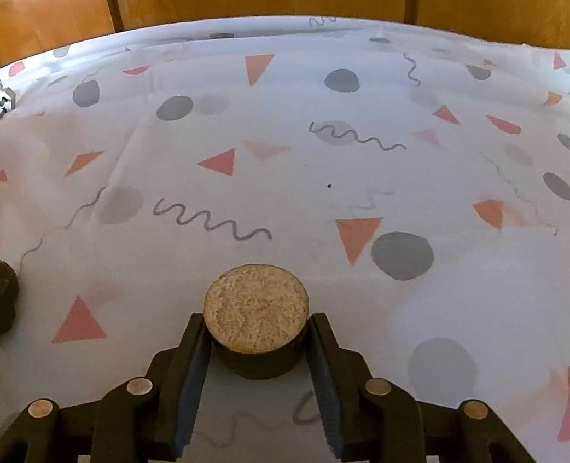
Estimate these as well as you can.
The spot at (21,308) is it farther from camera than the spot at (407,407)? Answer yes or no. yes
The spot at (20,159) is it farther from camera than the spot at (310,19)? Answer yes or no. no
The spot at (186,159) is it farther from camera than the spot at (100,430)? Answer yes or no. yes
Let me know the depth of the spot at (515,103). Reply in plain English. Close to 25.8 cm.
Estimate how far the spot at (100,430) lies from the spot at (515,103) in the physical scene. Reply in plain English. About 37.9 cm.
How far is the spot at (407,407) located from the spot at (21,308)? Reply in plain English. It comes to 16.9 cm.
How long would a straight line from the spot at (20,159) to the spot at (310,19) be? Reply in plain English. Approximately 34.5 cm.
